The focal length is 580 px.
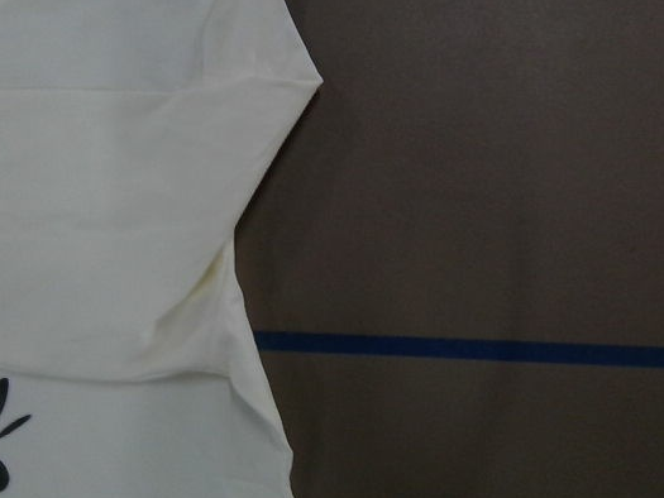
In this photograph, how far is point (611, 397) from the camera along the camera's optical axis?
11.08 inches

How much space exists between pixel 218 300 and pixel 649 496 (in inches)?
8.96

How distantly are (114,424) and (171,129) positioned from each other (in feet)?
0.501

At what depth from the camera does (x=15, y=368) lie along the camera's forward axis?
0.306 m

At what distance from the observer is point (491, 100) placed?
0.958ft

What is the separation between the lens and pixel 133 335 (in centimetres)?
29.6

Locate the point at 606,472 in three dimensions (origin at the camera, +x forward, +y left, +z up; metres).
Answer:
(0.280, -0.131, -0.107)

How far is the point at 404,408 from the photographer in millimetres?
290

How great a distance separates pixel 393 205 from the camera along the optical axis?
0.295 meters

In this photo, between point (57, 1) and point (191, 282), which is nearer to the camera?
point (191, 282)

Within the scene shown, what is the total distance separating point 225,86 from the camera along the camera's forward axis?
306 mm

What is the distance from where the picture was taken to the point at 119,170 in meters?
0.307

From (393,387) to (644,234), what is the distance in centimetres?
14.4

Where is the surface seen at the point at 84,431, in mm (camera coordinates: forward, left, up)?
(301, 125, -92)

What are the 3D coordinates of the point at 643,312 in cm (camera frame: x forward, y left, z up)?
(28.1, -15.1, -3.1)

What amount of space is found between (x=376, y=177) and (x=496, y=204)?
6.2 centimetres

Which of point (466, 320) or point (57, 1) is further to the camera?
point (57, 1)

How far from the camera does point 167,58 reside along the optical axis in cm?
31.0

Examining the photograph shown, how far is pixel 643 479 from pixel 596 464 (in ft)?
0.074

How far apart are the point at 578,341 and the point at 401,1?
0.193 metres
